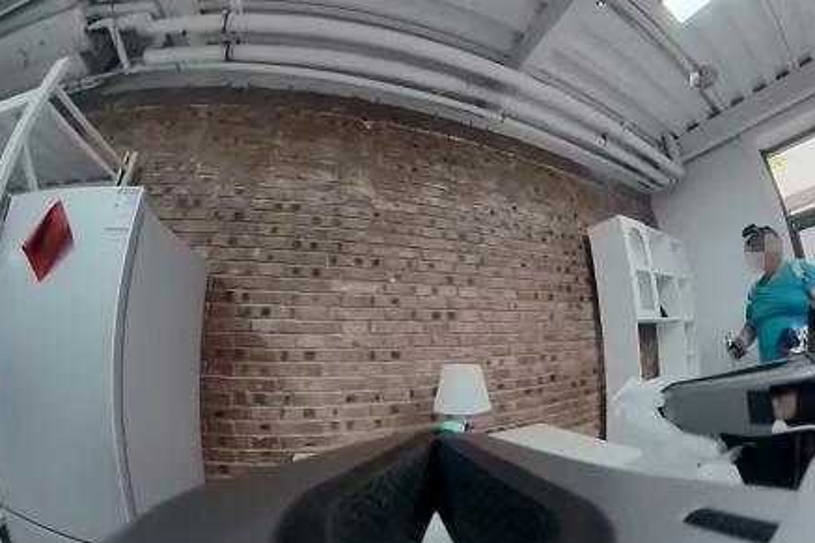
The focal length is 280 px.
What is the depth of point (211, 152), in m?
1.010
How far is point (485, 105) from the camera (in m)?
1.477
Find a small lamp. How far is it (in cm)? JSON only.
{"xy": [459, 389], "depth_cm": 94.9}
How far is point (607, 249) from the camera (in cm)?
158.9
